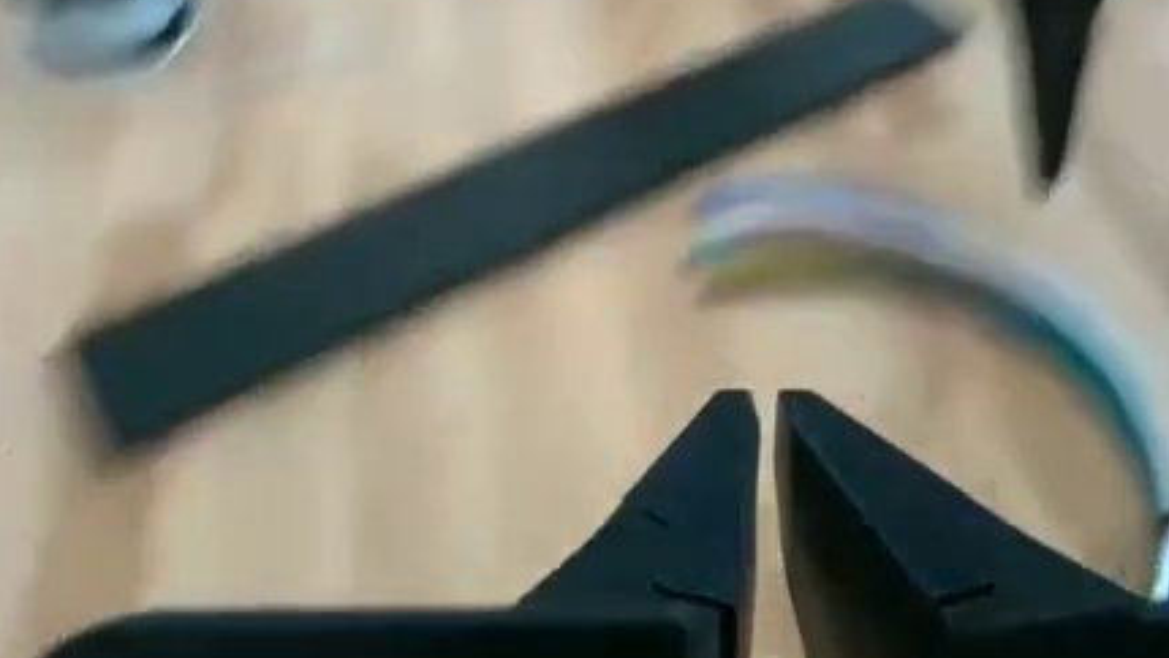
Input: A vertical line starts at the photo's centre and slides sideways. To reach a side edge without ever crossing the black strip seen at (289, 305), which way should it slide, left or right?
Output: right
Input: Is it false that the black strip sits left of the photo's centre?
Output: no
